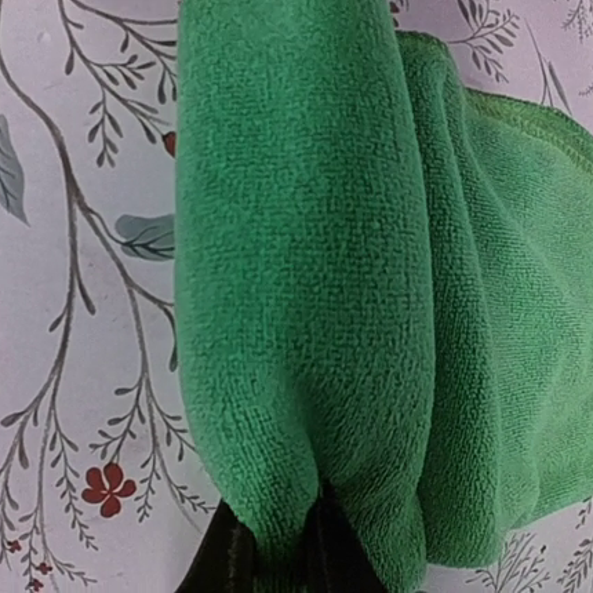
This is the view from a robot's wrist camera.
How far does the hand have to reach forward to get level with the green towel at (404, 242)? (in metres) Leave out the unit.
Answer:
0.012
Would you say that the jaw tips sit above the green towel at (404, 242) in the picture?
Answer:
no
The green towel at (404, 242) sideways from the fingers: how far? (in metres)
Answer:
right by 0.022
